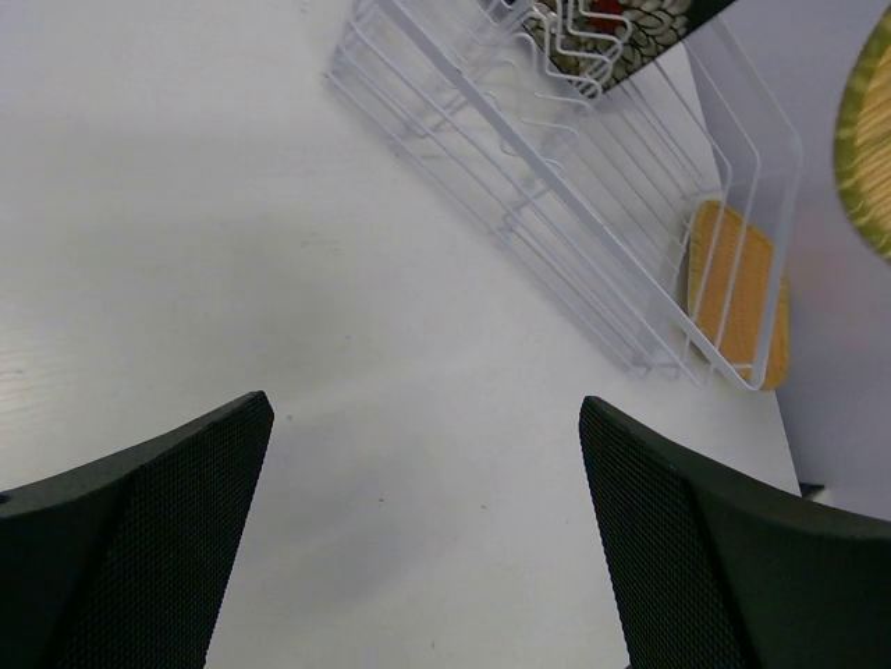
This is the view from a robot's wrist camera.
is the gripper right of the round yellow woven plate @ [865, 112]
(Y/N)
N
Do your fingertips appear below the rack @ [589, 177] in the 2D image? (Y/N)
Y
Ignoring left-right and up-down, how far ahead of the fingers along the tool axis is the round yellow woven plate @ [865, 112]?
13.9 cm
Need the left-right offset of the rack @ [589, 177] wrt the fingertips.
Right: 14.1 cm
